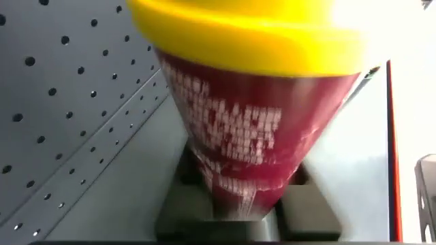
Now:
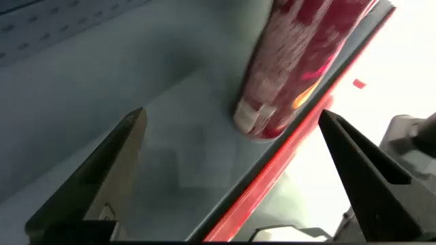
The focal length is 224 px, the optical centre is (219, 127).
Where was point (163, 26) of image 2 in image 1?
[158, 190]
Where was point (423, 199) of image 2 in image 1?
on the gripper
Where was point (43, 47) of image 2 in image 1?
out of view
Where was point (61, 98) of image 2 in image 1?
out of view
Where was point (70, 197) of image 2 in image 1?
on the gripper
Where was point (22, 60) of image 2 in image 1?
out of view
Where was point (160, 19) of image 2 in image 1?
[149, 177]
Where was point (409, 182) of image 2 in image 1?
on the gripper
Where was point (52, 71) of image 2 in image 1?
out of view
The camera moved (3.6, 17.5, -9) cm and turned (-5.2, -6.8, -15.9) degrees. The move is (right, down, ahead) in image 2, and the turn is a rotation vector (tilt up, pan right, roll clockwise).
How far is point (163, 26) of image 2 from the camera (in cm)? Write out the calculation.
In image 1: (158, 190)
Lens distortion: small
Without the rotation = (158, 190) rotated by (5.2, 6.8, 15.9) degrees = (175, 153)
Shift in y = 153 - 26 = 127 px
Pixels from centre = 153 - 127 = 26 px
Depth = (focal length * move down - pixels from centre * move ahead) / shift = (224 * 17.5 - 26 * (-9)) / 127 = (3920 - (-234)) / 127 = 4154 / 127 = 32.7 cm
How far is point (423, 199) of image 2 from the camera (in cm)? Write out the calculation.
In image 1: it moves with the camera, so can't triangulate
Depth by eye ≈ 7.5 cm
